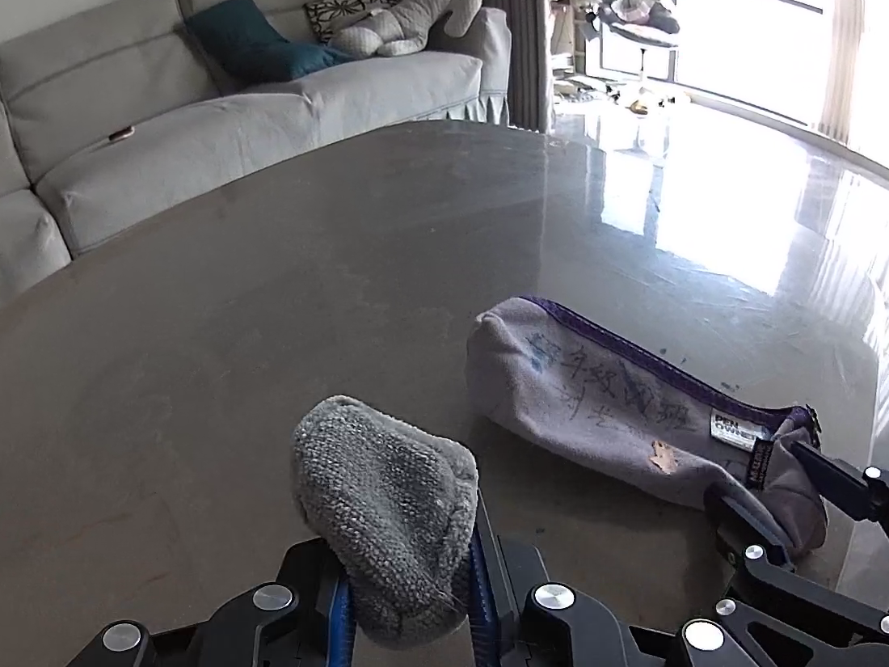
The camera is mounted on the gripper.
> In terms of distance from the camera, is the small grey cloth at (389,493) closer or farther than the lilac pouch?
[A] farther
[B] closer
B
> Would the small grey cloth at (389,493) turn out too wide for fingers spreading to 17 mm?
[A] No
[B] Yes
B
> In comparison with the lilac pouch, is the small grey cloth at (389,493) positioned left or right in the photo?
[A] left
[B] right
A
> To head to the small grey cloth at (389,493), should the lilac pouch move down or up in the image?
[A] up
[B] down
B
